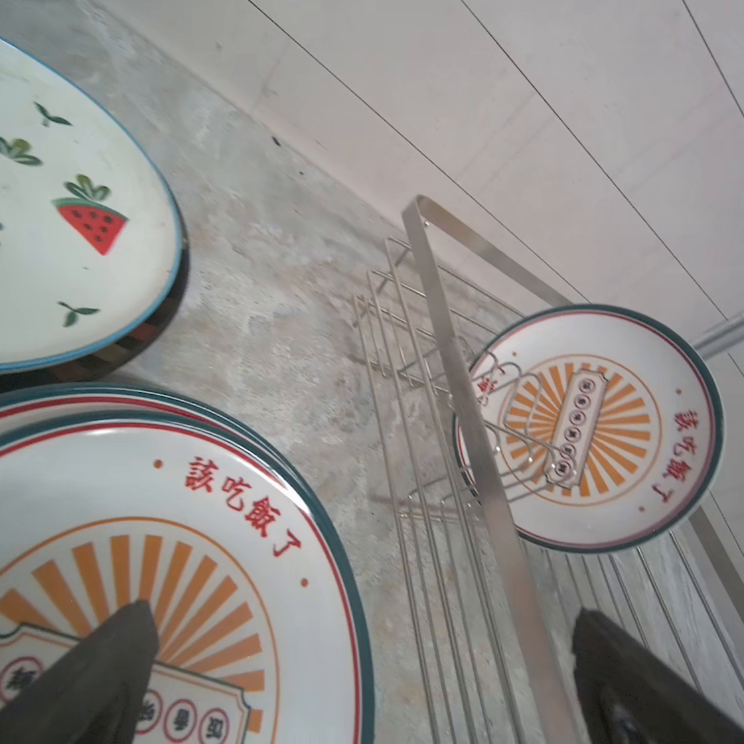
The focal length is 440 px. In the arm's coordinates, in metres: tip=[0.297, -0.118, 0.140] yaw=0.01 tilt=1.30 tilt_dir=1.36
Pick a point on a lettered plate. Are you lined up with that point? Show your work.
Lettered plate: pixel (99, 510)
Going straight down, the gripper lands at: (171, 706)
Offset right in the image ≈ -0.044 m
Offset up in the image ≈ 0.055 m
Image right, in the arm's axes = (cos(yaw), sin(yaw)) = (cos(0.01), sin(0.01)) = (1.000, 0.010)
Image up, in the arm's axes = (-sin(yaw), cos(yaw)) = (-0.010, 1.000)
Move = offset right · image right + offset up · image up = -0.044 · (1.000, 0.010) + 0.055 · (-0.010, 1.000) = (-0.045, 0.055) m
Target = tip + move = (0.297, -0.118) + (-0.045, 0.055) = (0.252, -0.063) m
Length of the move = √((-0.045)² + 0.055²) = 0.071 m
Lined up (within 0.02 m)? 0.071 ≥ 0.02, so no
